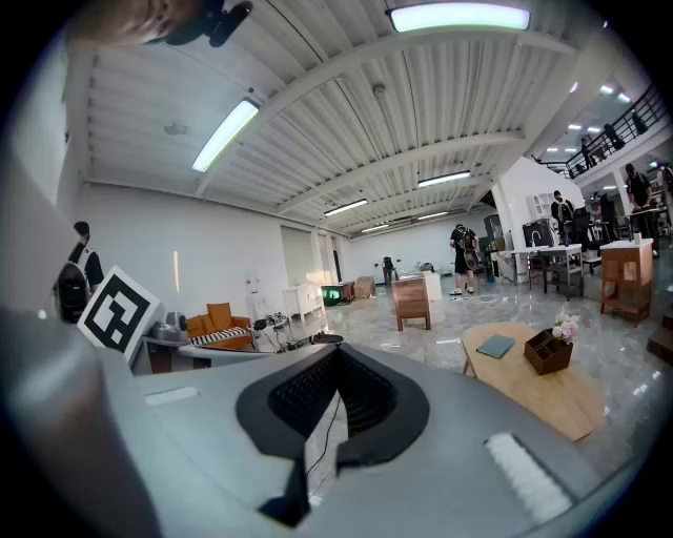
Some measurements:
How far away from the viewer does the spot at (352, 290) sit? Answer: Estimated at 4.92 m.
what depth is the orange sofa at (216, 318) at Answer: Close to 2.12 m.
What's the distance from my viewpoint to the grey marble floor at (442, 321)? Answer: Depth: 2.05 m.
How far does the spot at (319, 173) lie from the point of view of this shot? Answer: Approximately 2.71 m.
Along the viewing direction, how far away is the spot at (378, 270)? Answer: It's about 4.91 m away.
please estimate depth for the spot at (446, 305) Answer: It's about 2.66 m away.
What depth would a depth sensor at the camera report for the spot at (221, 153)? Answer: Roughly 1.41 m from the viewpoint.
